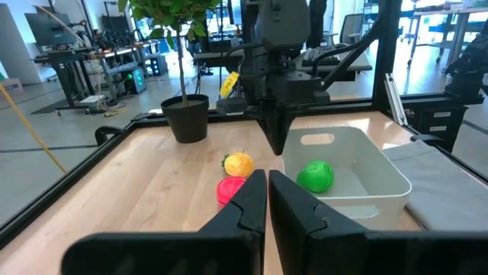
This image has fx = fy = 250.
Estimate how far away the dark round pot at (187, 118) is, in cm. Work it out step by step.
True span ≈ 9.4 cm
Edge pixels: (167, 118), (207, 118)
Apparent span = 207 - 167 = 40 px
Distance from the camera = focal length * true span / apparent span = 250 * 9.4 / 40 = 58.8 cm
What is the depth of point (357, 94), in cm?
84.6
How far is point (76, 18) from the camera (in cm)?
432.1
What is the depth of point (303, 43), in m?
0.29
